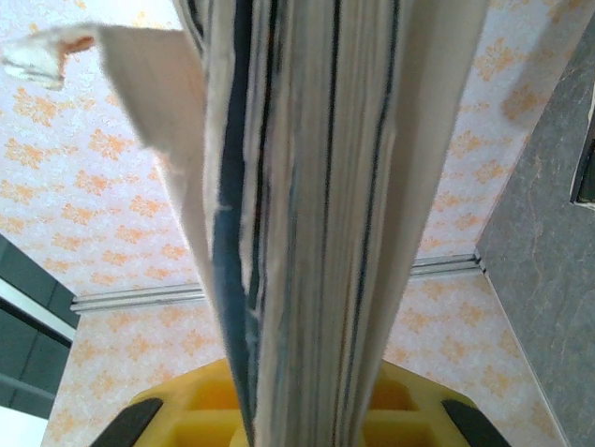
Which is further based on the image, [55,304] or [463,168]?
[55,304]

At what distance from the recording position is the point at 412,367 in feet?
2.43

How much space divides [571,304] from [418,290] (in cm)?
34.5

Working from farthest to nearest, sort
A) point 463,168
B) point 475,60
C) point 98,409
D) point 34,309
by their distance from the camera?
point 34,309
point 98,409
point 463,168
point 475,60

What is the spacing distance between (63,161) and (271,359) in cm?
63.0

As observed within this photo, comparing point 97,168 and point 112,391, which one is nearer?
point 97,168

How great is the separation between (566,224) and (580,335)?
0.16 meters

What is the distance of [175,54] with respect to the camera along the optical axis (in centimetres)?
5.8

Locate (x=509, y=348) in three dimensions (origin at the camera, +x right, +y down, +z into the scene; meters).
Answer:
(0.438, 0.258, 0.748)

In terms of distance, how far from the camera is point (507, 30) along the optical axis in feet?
1.47

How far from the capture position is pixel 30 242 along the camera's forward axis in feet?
2.30

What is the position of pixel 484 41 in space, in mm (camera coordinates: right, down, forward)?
(239, -232, 458)

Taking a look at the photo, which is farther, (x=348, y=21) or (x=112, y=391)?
(x=112, y=391)

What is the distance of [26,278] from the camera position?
2212 millimetres

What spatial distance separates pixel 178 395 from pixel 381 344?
0.04 metres

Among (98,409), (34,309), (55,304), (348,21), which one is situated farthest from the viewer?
(55,304)

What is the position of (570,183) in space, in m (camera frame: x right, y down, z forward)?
(0.377, -0.056, 0.497)

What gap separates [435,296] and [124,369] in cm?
70.3

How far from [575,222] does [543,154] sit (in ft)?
0.38

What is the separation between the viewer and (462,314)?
80.1cm

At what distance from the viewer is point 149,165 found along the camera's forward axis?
582 mm

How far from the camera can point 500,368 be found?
0.73 metres

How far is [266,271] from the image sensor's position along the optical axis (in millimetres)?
54
